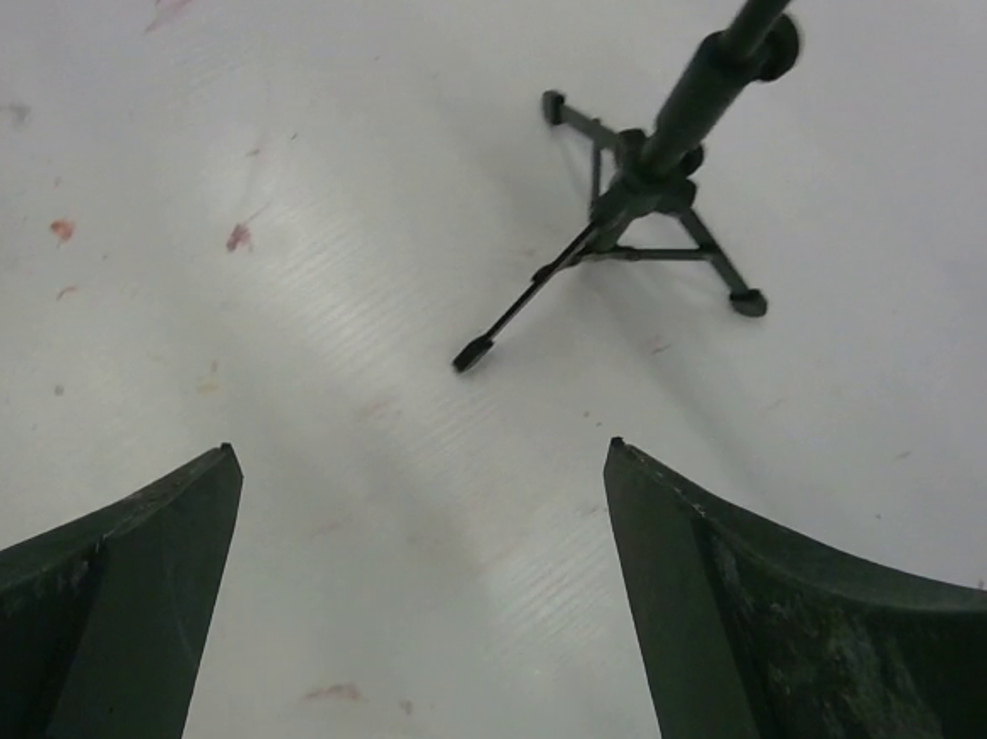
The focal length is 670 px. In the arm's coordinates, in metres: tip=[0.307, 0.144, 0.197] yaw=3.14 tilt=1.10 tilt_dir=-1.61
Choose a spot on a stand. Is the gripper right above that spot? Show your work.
Stand: at (755, 48)
Where the gripper would land: (414, 499)
Error right in the picture ≈ 0.095 m
Error up in the picture ≈ 0.116 m
Picture right, in the arm's axes = (cos(yaw), sin(yaw)) = (cos(3.14), sin(3.14)) = (-1.000, 0.002)
Picture up, in the arm's axes = (-sin(yaw), cos(yaw)) = (-0.002, -1.000)
Move = error right · picture right + error up · picture up = 0.095 · (-1.000, 0.002) + 0.116 · (-0.002, -1.000) = (-0.095, -0.116) m
Goal = tip + move = (0.307, 0.144) + (-0.095, -0.116) = (0.212, 0.028) m
Distance to move = √((-0.095)² + (-0.116)²) = 0.150 m
Lined up (within 0.02 m)? 0.150 ≥ 0.02, so no
